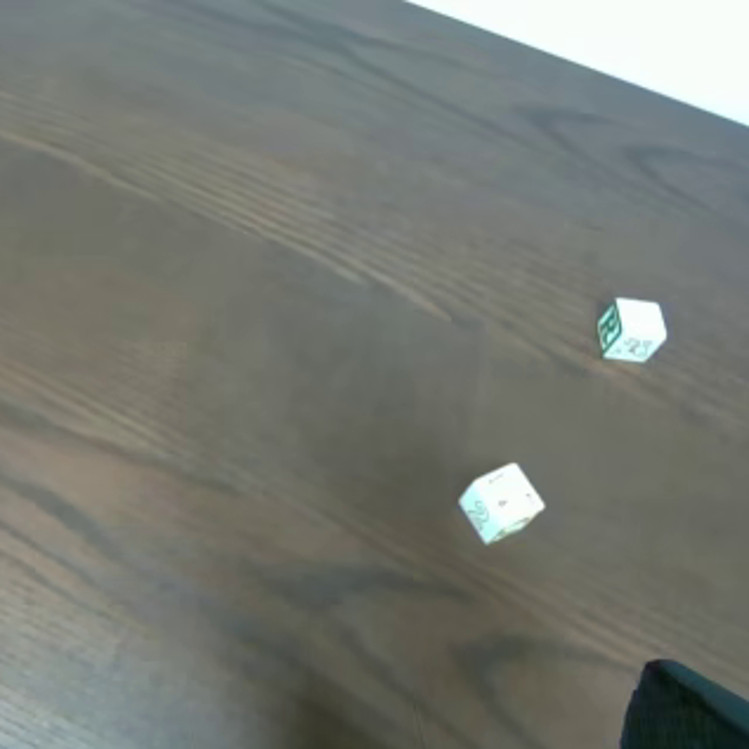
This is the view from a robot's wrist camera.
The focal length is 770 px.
Operator: Give your best guess for how wide the white cube at (502, 504) is. Measure in millimetres. Roughly is fine.
Robot: 38 mm
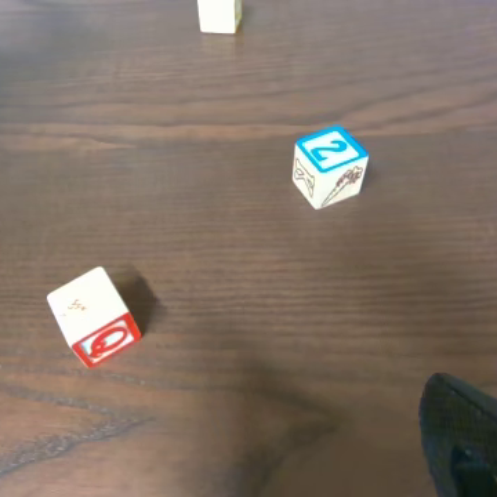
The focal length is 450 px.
Operator: Give your best guess for how wide the block at (91, 312) is. Measure in millimetres. Roughly is fine.
Robot: 30 mm
